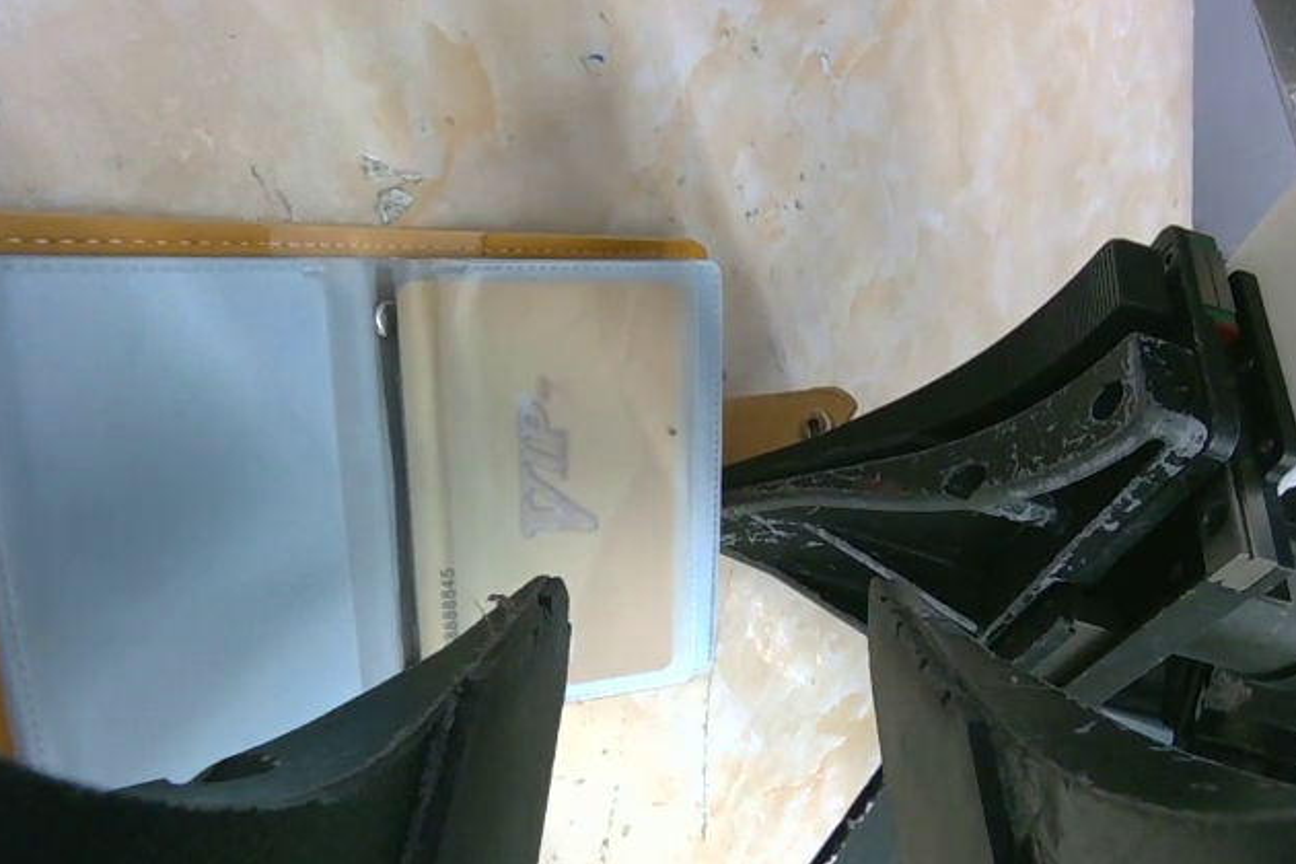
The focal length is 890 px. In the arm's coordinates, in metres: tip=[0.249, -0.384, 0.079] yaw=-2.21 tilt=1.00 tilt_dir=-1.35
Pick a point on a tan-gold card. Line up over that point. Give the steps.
Tan-gold card: at (550, 488)
Where the gripper would land: (552, 553)
Gap right in the picture ≈ 0.000 m
Gap up in the picture ≈ 0.014 m
Picture right, in the arm's axes = (cos(yaw), sin(yaw)) = (cos(-2.21), sin(-2.21)) = (-0.597, -0.803)
Picture up, in the arm's axes = (-sin(yaw), cos(yaw)) = (0.803, -0.597)
Move = gap right · picture right + gap up · picture up = 0.000 · (-0.597, -0.803) + 0.014 · (0.803, -0.597) = (0.011, -0.008) m
New position = tip + move = (0.249, -0.384) + (0.011, -0.008) = (0.260, -0.392) m
Distance to move = √(0.011² + (-0.008)²) = 0.014 m
Already lined up (within 0.02 m)? 0.014 < 0.02, so yes
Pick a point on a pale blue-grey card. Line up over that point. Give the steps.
Pale blue-grey card: at (138, 468)
Where the gripper would land: (552, 553)
Gap right in the picture ≈ -0.069 m
Gap up in the picture ≈ 0.024 m
Picture right, in the arm's axes = (cos(yaw), sin(yaw)) = (cos(-2.21), sin(-2.21)) = (-0.597, -0.803)
Picture up, in the arm's axes = (-sin(yaw), cos(yaw)) = (0.803, -0.597)
Move = gap right · picture right + gap up · picture up = -0.069 · (-0.597, -0.803) + 0.024 · (0.803, -0.597) = (0.060, 0.041) m
New position = tip + move = (0.249, -0.384) + (0.060, 0.041) = (0.309, -0.343) m
Distance to move = √(0.060² + 0.041²) = 0.073 m
Already lined up (within 0.02 m)? 0.073 ≥ 0.02, so no
